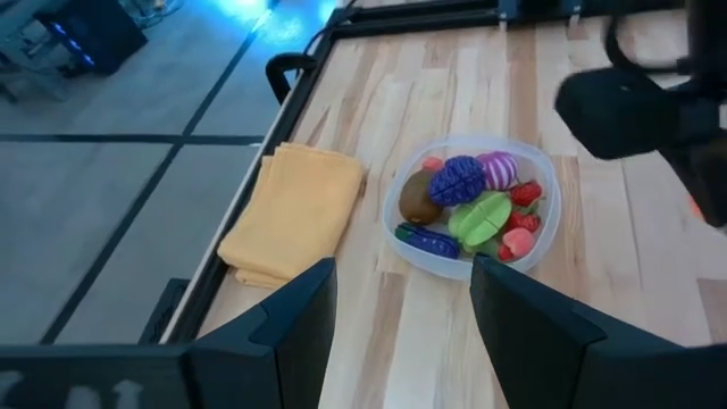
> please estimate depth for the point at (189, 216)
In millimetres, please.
1721 mm.
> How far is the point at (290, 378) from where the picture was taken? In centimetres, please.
6.5 cm.
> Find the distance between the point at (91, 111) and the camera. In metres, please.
2.599 m.
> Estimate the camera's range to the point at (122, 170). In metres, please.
2.077 m.
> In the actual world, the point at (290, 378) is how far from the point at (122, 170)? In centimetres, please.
245.4 cm.
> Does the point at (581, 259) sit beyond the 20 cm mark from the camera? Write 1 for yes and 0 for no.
1
